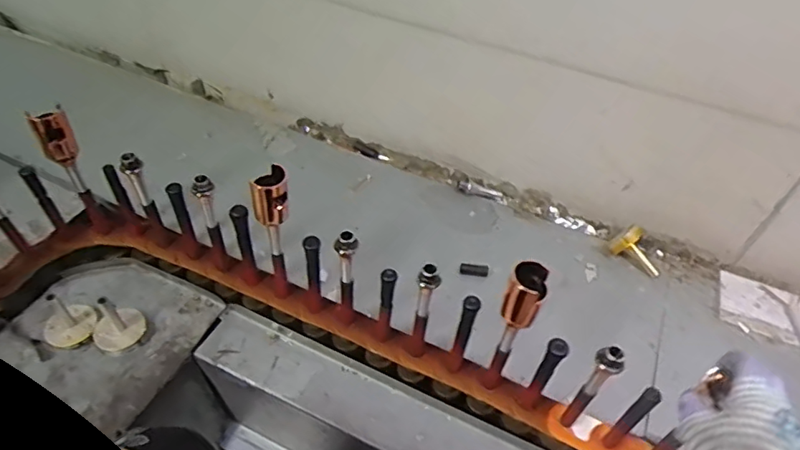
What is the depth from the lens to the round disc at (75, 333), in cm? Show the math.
Opposite edges: (44, 341), (96, 311)
True size parallel to the image plane ~ 8.5 cm
Size in pixels = sqrt((96 - 44)**2 + (341 - 311)**2) = 60 px
Focal length ~ 540 px
Distance = focal length * true size / size in pixels = 540 * 8.5 / 60 = 76.5 cm
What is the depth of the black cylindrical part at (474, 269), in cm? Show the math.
Opposite edges: (459, 268), (489, 271)
True size parallel to the image plane ~ 4.8 cm
Size in pixels = sqrt((489 - 459)**2 + (271 - 268)**2) = 30 px
Distance = focal length * true size / size in pixels = 540 * 4.8 / 30 = 86.4 cm
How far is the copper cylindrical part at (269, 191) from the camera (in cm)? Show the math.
Opposite edges: (273, 163), (278, 225)
True size parallel to the image plane ~ 7.5 cm
Size in pixels = sqrt((278 - 273)**2 + (225 - 163)**2) = 62 px
Distance = focal length * true size / size in pixels = 540 * 7.5 / 62 = 65.3 cm
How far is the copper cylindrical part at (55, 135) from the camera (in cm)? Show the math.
Opposite edges: (44, 112), (67, 166)
True size parallel to the image plane ~ 7.9 cm
Size in pixels = sqrt((67 - 44)**2 + (166 - 112)**2) = 59 px
Distance = focal length * true size / size in pixels = 540 * 7.9 / 59 = 72.3 cm
